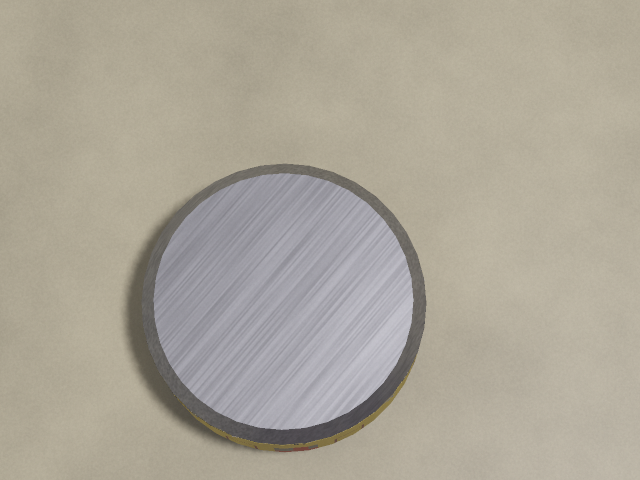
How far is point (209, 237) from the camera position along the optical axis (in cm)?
52.4

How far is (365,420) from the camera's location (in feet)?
1.715

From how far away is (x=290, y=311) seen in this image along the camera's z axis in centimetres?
51.9

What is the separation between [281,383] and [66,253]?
0.091 m

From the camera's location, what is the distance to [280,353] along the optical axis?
517 mm

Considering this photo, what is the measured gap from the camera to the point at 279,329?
0.518m

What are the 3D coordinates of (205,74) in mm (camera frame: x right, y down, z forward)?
(-37, -54, 571)

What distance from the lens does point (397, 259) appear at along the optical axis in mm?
522

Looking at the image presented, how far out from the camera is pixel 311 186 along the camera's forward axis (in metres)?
0.527

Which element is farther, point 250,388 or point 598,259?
point 598,259

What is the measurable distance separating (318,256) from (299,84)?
73 millimetres

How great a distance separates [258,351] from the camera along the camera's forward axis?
0.517 m

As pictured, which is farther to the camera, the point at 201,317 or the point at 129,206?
the point at 129,206

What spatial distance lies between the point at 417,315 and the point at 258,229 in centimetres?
5.4

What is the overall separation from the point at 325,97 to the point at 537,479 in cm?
13.9

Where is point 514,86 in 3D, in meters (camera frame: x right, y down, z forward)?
(0.063, -0.050, 0.569)

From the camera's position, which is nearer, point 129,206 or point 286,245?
point 286,245

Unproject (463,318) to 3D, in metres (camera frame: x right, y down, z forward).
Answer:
(0.045, 0.025, 0.554)

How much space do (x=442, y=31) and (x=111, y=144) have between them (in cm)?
11.4

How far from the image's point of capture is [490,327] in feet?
1.815

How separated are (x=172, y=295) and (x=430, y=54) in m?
0.122
